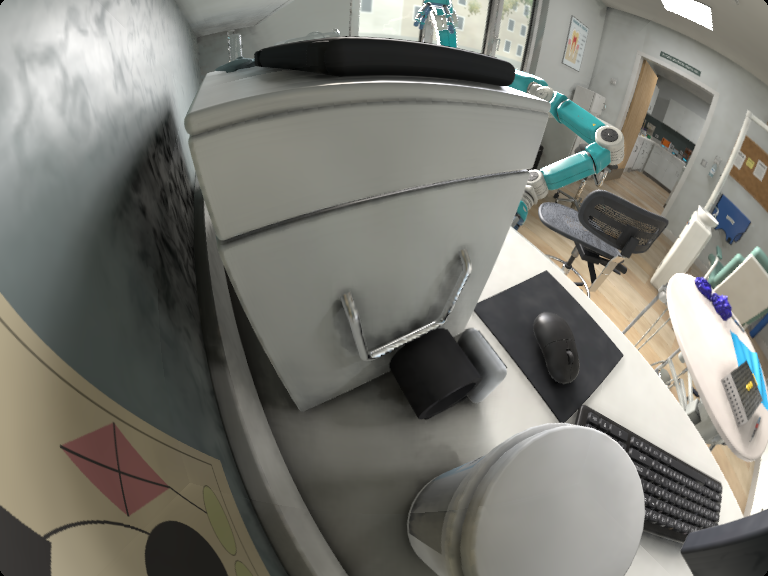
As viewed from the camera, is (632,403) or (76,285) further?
(632,403)

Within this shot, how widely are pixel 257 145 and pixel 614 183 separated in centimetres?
533.6

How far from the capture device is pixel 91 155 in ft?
0.262

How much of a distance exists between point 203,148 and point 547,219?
1.287 metres

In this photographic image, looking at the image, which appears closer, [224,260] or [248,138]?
[248,138]

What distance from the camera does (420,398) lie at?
0.824 feet

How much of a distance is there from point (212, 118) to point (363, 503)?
0.318 metres

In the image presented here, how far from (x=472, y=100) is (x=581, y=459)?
0.202 m

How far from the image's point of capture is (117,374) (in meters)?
0.077

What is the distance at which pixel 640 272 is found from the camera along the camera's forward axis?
6.185ft

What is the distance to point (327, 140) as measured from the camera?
111 millimetres

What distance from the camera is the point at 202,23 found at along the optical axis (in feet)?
1.909

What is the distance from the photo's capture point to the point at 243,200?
110 mm

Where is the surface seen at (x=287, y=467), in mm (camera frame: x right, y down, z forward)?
(-101, 187, 248)

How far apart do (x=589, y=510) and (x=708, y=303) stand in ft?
2.912

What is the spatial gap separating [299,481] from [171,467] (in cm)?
19.7

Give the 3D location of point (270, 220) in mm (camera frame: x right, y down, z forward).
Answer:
(-53, -31, 124)

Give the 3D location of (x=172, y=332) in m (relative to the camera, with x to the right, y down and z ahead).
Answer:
(-0.145, 0.031, 0.159)

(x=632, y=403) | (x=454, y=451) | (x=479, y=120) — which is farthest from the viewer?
(x=632, y=403)

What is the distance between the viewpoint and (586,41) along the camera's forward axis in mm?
2030

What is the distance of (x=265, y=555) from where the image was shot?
0.110 m

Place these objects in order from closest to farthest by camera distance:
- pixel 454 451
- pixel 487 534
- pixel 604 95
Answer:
pixel 487 534 < pixel 454 451 < pixel 604 95

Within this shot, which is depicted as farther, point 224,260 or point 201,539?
point 224,260
